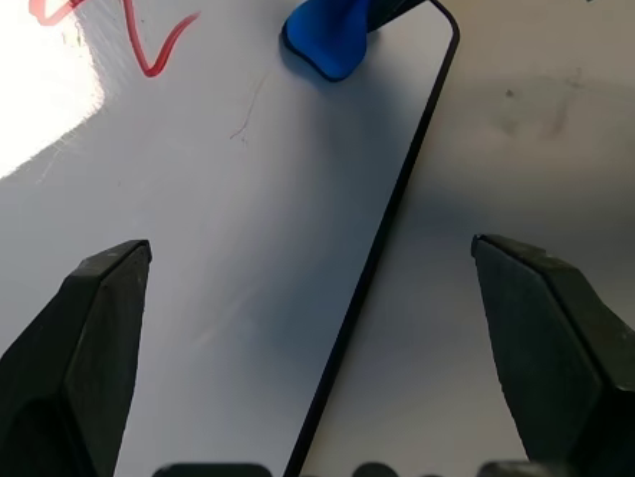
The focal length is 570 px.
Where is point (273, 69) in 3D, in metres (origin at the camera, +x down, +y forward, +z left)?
(-0.070, 0.234, 0.018)

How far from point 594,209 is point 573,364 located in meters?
0.182

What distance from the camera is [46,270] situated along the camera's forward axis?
162mm

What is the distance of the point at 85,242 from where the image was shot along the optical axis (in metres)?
0.171

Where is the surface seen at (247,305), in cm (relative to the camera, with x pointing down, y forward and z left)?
(2.3, 19.9, 2.5)

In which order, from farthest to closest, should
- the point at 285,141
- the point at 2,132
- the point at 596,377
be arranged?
the point at 285,141, the point at 2,132, the point at 596,377

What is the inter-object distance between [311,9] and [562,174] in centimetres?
13.2

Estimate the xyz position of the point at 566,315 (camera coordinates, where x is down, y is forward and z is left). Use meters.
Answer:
(0.012, 0.089, -0.038)

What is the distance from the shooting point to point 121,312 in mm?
98

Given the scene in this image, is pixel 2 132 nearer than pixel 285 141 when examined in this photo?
Yes

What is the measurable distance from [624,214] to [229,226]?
0.535ft

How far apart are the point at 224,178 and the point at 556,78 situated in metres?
0.193

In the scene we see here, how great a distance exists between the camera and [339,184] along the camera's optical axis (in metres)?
0.237

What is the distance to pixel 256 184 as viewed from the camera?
214mm

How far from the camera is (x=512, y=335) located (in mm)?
106

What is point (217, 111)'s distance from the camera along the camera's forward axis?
21.2 centimetres

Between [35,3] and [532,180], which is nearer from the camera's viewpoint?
[35,3]

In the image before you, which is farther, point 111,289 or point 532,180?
point 532,180

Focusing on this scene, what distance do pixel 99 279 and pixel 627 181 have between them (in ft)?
0.778

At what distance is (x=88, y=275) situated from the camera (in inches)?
3.68

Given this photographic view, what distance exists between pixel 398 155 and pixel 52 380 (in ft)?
0.688

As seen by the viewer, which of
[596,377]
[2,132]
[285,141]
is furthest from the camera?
[285,141]

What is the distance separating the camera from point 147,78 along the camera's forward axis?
0.647ft
